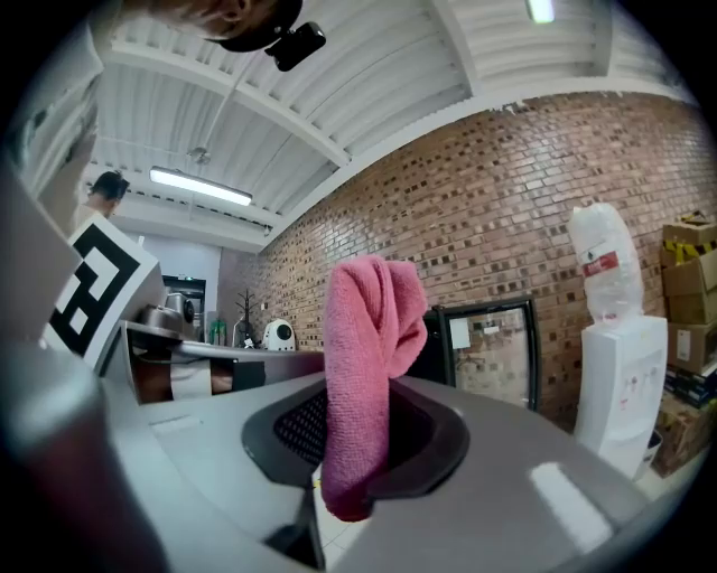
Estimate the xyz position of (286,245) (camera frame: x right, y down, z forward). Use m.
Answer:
(-1.006, -0.539, 2.080)

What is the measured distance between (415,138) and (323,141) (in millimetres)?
840

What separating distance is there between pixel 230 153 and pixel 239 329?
2.350 meters

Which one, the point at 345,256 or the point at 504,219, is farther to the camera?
the point at 345,256

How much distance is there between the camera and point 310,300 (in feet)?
5.407

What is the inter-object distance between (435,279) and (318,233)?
4.063 ft

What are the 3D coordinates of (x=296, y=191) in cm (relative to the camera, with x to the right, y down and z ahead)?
(-89.7, -128.1, 202.4)

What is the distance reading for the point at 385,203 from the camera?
1.197 metres

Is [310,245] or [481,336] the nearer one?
[481,336]

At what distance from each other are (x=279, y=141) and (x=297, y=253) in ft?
4.015

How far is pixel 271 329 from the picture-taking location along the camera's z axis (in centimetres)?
161.3

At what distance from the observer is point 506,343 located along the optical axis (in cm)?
46.9

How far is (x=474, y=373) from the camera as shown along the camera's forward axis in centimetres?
49.9

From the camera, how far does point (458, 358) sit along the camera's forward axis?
522mm

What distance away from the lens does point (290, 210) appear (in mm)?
2171

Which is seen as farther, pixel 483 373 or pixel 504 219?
pixel 504 219

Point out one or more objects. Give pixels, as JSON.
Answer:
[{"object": "cloth", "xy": [366, 368]}]

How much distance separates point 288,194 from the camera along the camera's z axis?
2035mm
